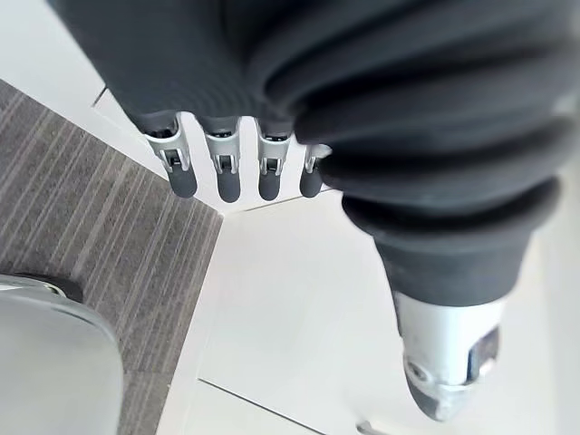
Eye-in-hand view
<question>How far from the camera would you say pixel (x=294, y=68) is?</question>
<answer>That's 4.8 cm.</answer>
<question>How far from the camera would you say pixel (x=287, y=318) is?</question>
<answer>That's 49.8 cm.</answer>
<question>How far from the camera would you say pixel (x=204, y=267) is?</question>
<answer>That's 68.2 cm.</answer>
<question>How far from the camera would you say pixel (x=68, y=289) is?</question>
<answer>That's 48.5 cm.</answer>
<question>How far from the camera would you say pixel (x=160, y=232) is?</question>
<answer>That's 61.5 cm.</answer>
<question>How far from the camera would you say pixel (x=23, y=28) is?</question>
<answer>That's 36.6 cm.</answer>
